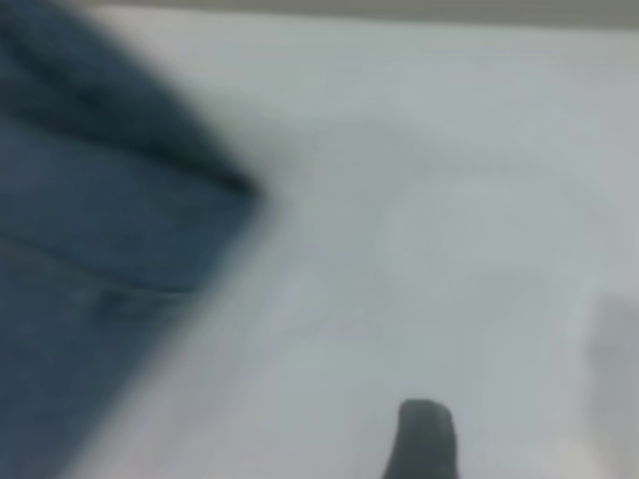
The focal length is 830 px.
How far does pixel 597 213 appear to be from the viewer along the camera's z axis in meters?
0.304

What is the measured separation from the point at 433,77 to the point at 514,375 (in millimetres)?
122

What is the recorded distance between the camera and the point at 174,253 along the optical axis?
378mm

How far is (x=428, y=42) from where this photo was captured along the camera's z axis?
0.336m

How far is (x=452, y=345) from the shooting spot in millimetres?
324

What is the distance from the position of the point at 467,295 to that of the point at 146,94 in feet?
0.576

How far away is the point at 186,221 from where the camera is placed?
377 millimetres

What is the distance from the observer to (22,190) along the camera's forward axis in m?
0.414

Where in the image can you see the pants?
[49, 310]

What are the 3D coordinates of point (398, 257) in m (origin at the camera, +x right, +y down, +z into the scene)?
(0.032, 0.007, 0.334)

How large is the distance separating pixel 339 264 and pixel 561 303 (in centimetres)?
9.1

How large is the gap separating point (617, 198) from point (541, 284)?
4.2cm

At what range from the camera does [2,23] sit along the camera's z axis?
1.387ft

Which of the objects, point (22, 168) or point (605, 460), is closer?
point (605, 460)

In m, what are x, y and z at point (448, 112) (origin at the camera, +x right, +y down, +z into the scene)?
(0.051, -0.051, 0.329)

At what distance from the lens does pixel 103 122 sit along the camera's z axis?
1.313 ft

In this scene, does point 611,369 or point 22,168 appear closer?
point 611,369
